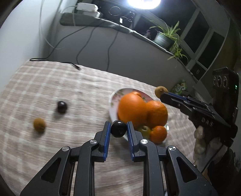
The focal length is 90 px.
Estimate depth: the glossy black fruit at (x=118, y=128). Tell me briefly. Around 11.3 centimetres.
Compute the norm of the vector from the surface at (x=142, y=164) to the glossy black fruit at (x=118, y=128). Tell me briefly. About 11.7 centimetres, straight-line.
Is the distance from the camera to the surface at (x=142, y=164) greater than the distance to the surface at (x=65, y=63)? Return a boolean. false
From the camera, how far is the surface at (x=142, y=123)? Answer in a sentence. The surface at (x=142, y=123) sits about 18.0 centimetres away.
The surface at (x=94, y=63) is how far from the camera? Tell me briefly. Roughly 55.5 centimetres from the viewpoint.
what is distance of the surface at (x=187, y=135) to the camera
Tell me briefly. About 28.5 centimetres.
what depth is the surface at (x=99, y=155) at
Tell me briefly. Roughly 6.8 centimetres from the viewpoint.
